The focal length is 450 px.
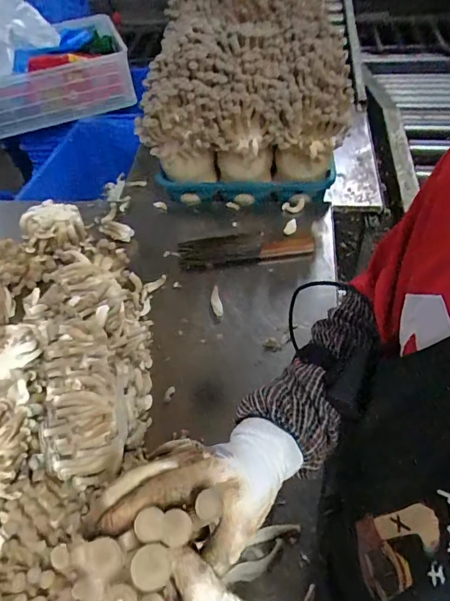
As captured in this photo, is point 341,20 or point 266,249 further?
point 341,20

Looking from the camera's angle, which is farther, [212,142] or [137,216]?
[137,216]

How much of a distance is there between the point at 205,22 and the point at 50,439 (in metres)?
1.116

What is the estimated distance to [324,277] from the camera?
911mm

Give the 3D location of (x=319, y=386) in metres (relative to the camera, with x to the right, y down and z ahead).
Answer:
(0.090, 0.082, 0.434)

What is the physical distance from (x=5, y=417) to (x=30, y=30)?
4.830 feet

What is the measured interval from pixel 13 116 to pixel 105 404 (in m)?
1.301

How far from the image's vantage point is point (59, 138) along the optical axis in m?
1.631

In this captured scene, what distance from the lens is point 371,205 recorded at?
3.696 ft

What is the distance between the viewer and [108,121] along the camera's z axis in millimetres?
1644

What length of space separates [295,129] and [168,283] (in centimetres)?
42.0

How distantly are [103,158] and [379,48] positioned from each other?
1.761m

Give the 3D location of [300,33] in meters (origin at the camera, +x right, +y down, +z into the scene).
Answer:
(0.190, -0.670, 1.134)

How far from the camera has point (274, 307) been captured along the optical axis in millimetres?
878

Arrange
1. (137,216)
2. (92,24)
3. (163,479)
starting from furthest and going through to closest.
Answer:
(92,24) > (137,216) > (163,479)

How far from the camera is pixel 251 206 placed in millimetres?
1095

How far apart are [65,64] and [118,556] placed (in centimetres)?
157.1

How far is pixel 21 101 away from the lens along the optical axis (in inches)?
59.06

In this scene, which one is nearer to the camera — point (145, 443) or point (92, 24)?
point (145, 443)

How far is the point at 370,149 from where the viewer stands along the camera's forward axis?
130.3 cm

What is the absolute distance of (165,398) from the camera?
0.776m

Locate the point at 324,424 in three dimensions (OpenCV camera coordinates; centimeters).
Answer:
(9.2, 11.5, 41.9)

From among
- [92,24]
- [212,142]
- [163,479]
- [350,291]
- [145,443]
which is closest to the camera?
[163,479]
